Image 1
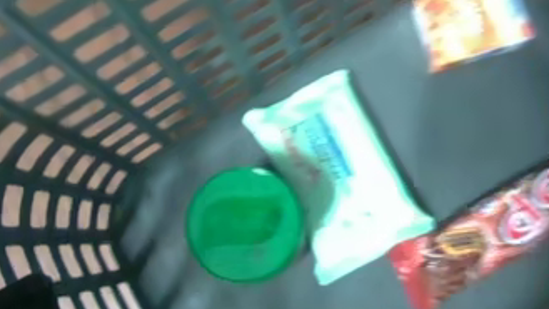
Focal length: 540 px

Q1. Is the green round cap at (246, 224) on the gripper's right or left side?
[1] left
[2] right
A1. [1]

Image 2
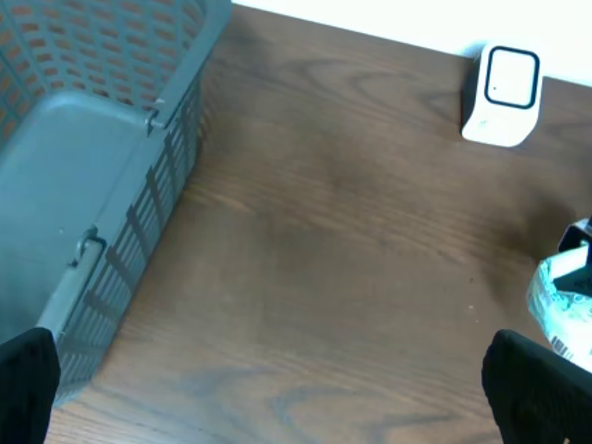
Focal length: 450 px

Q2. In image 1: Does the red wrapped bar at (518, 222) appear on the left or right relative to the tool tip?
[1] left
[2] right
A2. [2]

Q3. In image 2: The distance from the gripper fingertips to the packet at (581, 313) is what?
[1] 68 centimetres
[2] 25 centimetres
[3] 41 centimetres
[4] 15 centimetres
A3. [3]

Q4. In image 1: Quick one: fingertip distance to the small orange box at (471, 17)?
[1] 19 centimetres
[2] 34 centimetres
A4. [2]

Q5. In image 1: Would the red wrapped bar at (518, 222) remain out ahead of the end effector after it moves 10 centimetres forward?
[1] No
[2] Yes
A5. [2]

